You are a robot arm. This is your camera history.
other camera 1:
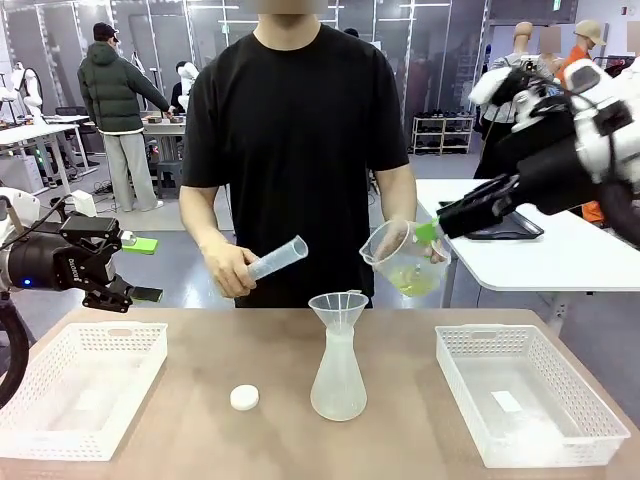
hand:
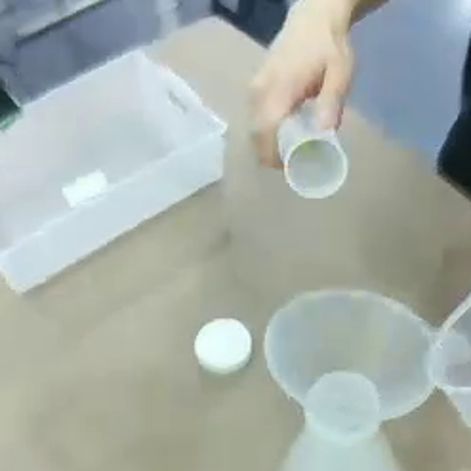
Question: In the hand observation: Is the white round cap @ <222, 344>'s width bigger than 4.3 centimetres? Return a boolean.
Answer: true

